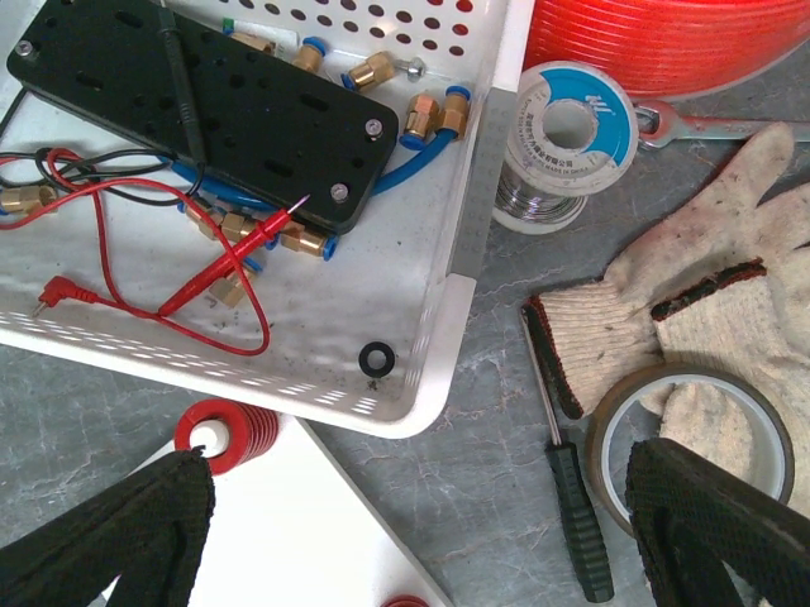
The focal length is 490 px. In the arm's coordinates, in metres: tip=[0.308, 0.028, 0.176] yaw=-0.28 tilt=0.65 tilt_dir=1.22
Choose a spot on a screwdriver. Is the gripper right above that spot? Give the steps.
Screwdriver: pixel (580, 524)
Spot straight below the gripper: (396, 434)
Offset right in the picture ≈ 0.090 m
Offset up in the picture ≈ -0.048 m
Picture right, in the arm's axes = (cos(yaw), sin(yaw)) = (cos(-0.28), sin(-0.28)) = (0.961, -0.276)
Picture up, in the arm's axes = (-sin(yaw), cos(yaw)) = (0.276, 0.961)
Move = offset right × picture right + offset up × picture up = 0.090 × (0.961, -0.276) + (-0.048) × (0.276, 0.961) = (0.073, -0.071) m
Goal = tip + move = (0.308, 0.028) + (0.073, -0.071) = (0.381, -0.043) m
Distance to move = √(0.073² + (-0.071)²) = 0.102 m
Lined up (within 0.02 m)? 0.102 ≥ 0.02, so no
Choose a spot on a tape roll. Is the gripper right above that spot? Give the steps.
Tape roll: pixel (775, 464)
Spot straight below the gripper: (396, 434)
Offset right in the picture ≈ 0.183 m
Offset up in the picture ≈ -0.020 m
Picture right, in the arm's axes = (cos(yaw), sin(yaw)) = (cos(-0.28), sin(-0.28)) = (0.961, -0.276)
Picture up, in the arm's axes = (-sin(yaw), cos(yaw)) = (0.276, 0.961)
Move = offset right × picture right + offset up × picture up = 0.183 × (0.961, -0.276) + (-0.020) × (0.276, 0.961) = (0.170, -0.070) m
Goal = tip + move = (0.308, 0.028) + (0.170, -0.070) = (0.478, -0.042) m
Distance to move = √(0.170² + (-0.070)²) = 0.184 m
Lined up (within 0.02 m)? 0.184 ≥ 0.02, so no
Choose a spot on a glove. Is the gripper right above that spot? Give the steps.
Glove: pixel (598, 325)
Spot straight below the gripper: (396, 434)
Offset right in the picture ≈ 0.106 m
Offset up in the picture ≈ 0.048 m
Picture right, in the arm's axes = (cos(yaw), sin(yaw)) = (cos(-0.28), sin(-0.28)) = (0.961, -0.276)
Picture up, in the arm's axes = (-sin(yaw), cos(yaw)) = (0.276, 0.961)
Move = offset right × picture right + offset up × picture up = 0.106 × (0.961, -0.276) + 0.048 × (0.276, 0.961) = (0.115, 0.017) m
Goal = tip + move = (0.308, 0.028) + (0.115, 0.017) = (0.423, 0.045) m
Distance to move = √(0.115² + 0.017²) = 0.116 m
Lined up (within 0.02 m)? 0.116 ≥ 0.02, so no
